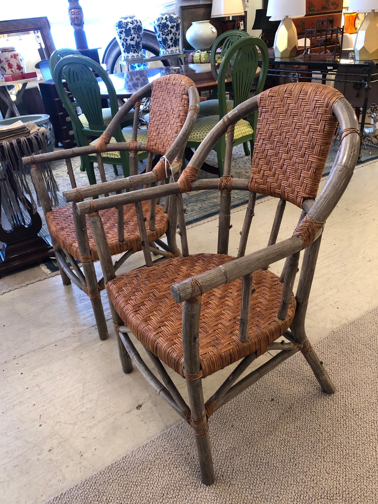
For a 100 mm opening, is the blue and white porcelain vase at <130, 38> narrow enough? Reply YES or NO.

NO

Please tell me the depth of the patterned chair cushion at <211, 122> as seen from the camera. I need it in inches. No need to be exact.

144 in

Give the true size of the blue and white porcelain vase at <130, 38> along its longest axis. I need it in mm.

440 mm

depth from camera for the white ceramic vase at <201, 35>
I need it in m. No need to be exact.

4.88 m

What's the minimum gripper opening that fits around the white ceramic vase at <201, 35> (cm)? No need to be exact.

26 cm

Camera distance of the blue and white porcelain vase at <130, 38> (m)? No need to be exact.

4.68 m

